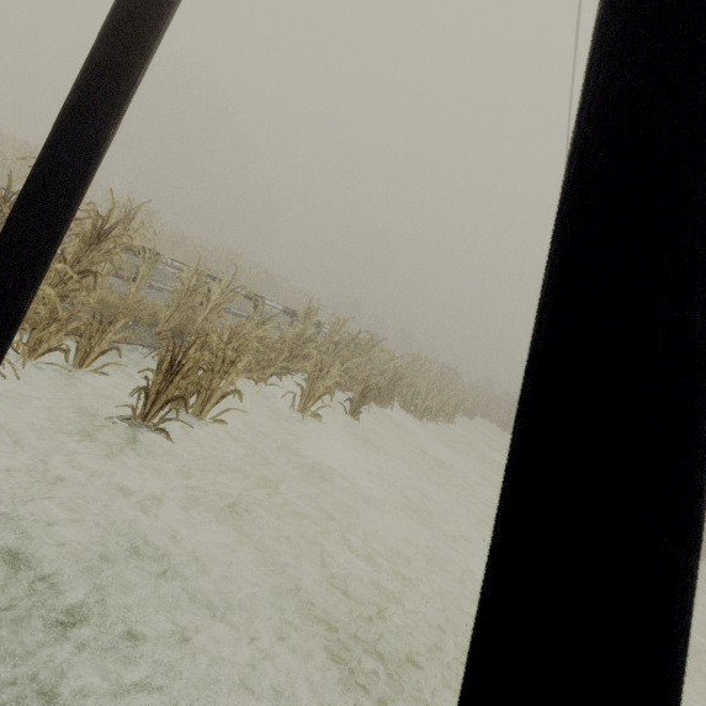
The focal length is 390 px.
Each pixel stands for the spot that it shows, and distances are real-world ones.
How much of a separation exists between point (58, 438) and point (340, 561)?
11.3ft

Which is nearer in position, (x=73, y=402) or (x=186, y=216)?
(x=73, y=402)

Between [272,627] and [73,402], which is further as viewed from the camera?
[73,402]

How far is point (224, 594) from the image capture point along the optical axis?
355cm

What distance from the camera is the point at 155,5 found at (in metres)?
2.20

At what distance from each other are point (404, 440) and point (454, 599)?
23.1 ft

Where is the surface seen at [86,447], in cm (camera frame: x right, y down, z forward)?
(-287, 103, 439)

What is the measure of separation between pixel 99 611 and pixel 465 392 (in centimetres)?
2367

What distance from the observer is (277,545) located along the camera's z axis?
15.0 feet

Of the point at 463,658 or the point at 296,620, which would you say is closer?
the point at 296,620

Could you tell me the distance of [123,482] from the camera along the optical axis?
4.20 m

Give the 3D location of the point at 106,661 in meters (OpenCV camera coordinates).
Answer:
(-1.55, 1.95, 2.60)

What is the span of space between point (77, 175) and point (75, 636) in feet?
9.47

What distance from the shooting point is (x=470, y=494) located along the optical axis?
10.5 metres

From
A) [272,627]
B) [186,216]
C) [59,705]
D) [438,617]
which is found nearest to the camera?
[59,705]

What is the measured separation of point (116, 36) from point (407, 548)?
656 centimetres

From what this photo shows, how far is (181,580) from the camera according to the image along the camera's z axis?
345 cm

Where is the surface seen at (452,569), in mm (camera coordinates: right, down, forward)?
(1579, 3386, 6235)

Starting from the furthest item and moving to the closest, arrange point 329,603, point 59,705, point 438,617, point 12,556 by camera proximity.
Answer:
1. point 438,617
2. point 329,603
3. point 12,556
4. point 59,705

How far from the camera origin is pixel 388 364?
14.5m

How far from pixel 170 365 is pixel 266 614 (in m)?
2.70

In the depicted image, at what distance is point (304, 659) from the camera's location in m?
3.36

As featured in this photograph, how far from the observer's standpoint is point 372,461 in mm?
9085
